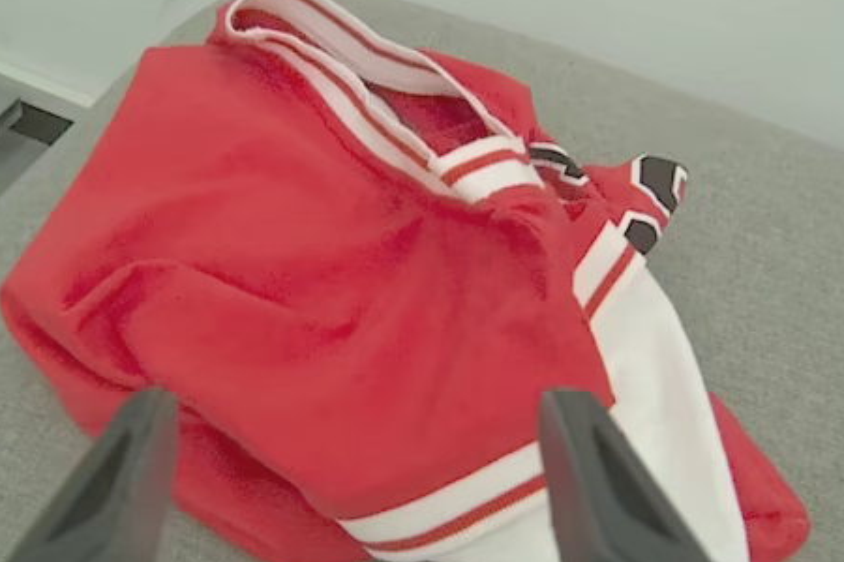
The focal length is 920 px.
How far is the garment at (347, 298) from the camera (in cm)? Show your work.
Physical span ~ 23.8 cm
Edge pixels: (87, 164), (805, 535)
Span in the image = sqrt((805 - 87)**2 + (535 - 164)**2) = 808 px
Depth = focal length * physical span / span in the image = 920 * 23.8 / 808 = 27.1 cm
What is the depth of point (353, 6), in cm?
45.7
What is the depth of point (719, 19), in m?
0.546
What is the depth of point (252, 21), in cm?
33.6
